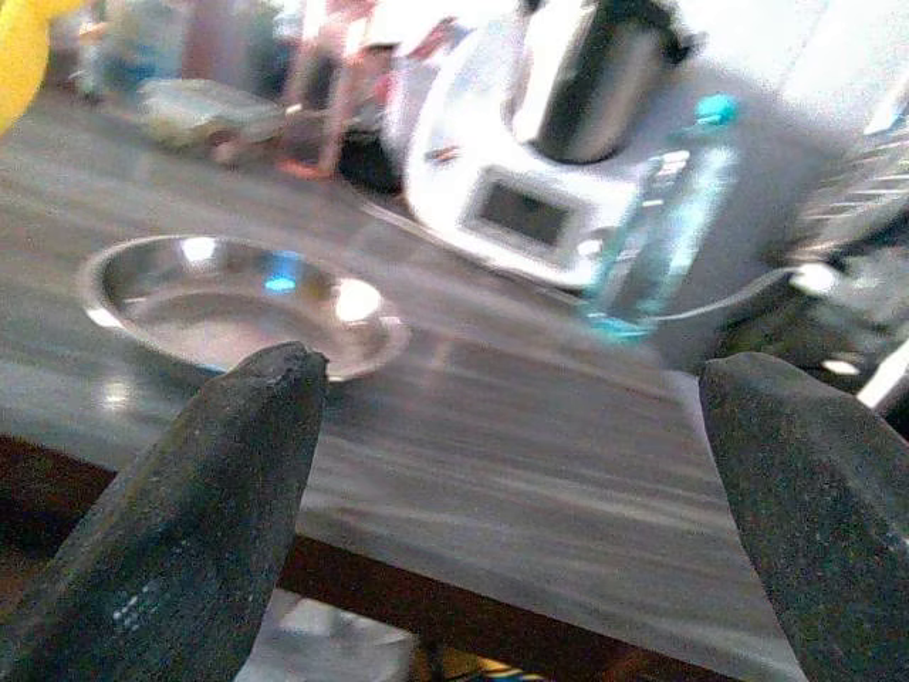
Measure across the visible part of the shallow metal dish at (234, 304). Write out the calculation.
Real size ≈ 16.0 cm
Opposite edges: (81, 291), (401, 320)
Size in pixels = √((401 − 81)² + (320 − 291)²) = 321 px
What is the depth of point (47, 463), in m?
0.23
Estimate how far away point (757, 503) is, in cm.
8.4
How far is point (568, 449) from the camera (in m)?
0.34
